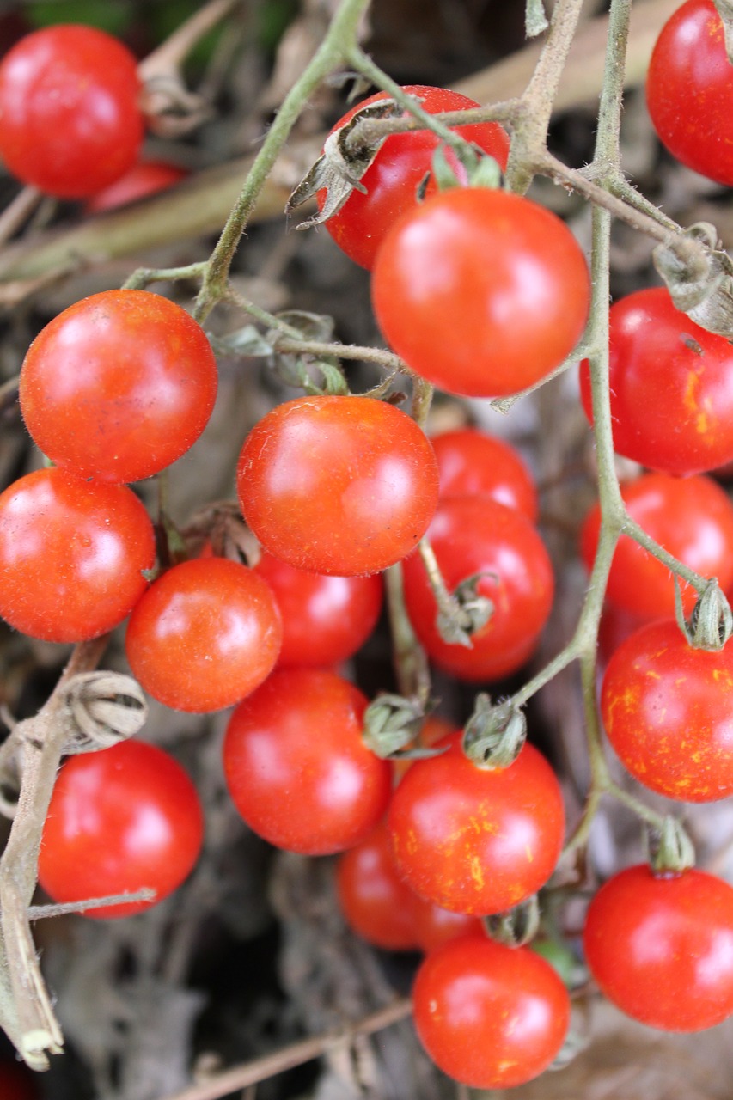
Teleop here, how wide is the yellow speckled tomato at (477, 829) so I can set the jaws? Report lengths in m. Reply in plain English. The real width of the yellow speckled tomato at (477, 829) is roughly 0.023 metres.
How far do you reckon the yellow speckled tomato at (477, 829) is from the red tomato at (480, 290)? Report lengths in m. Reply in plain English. The direct distance between the yellow speckled tomato at (477, 829) and the red tomato at (480, 290) works out to 0.079 metres.
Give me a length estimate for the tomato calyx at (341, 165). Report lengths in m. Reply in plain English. From one end to the other, the tomato calyx at (341, 165) is roughly 0.019 metres.
